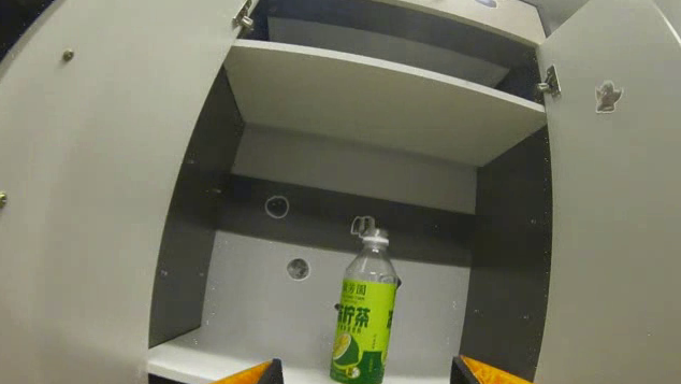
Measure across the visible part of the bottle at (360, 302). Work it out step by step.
True size ≈ 5.9 cm
Edges: (339, 299), (394, 309)
Size in the image = √((394 - 339)² + (309 - 299)²) = 56 px
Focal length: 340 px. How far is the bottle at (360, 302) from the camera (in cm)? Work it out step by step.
Distance from the camera = focal length × true size / size in the image = 340 × 5.9 / 56 = 35.8 cm
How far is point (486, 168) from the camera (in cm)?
62.9
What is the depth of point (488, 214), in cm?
58.7
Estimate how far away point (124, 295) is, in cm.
22.1
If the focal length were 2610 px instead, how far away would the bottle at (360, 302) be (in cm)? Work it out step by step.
Distance from the camera = focal length × true size / size in the image = 2610 × 5.9 / 56 = 275.0 cm
